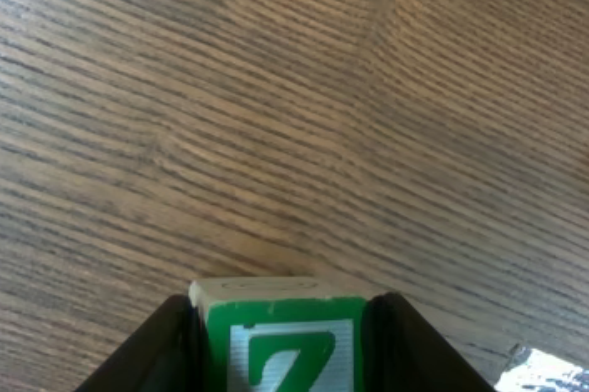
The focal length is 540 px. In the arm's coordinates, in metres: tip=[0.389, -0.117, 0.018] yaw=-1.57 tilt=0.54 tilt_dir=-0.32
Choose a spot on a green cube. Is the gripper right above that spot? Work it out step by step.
Green cube: pixel (282, 354)
Spot straight below the gripper: (283, 325)
Gap right in the picture ~ -0.002 m
Gap up in the picture ~ -0.002 m
Picture right, in the arm's axes = (cos(yaw), sin(yaw)) = (cos(-1.57), sin(-1.57)) = (0.001, -1.000)
Picture up, in the arm's axes = (-sin(yaw), cos(yaw)) = (1.000, 0.001)
Move = gap right * picture right + gap up * picture up = -0.002 * (0.001, -1.000) + (-0.002) * (1.000, 0.001) = (-0.002, 0.002) m
Goal = tip + move = (0.389, -0.117) + (-0.002, 0.002) = (0.387, -0.115) m
Distance to move = sqrt((-0.002)**2 + 0.002**2) = 0.003 m
Lined up (within 0.02 m)? 0.003 < 0.02, so yes
